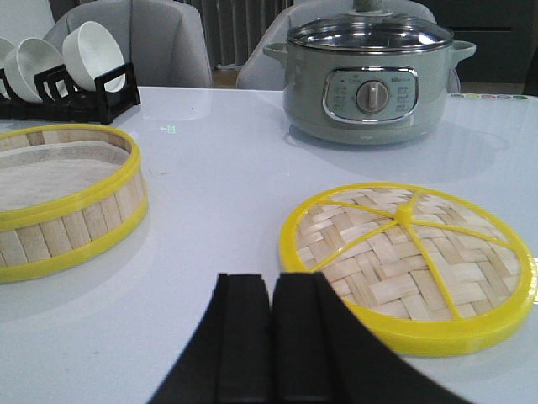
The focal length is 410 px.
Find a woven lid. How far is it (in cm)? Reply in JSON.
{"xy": [434, 273], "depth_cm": 31.7}
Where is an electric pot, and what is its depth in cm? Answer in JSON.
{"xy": [366, 73], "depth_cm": 51.9}
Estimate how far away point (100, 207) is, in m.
0.388
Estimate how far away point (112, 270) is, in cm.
38.1
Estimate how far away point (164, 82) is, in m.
1.009
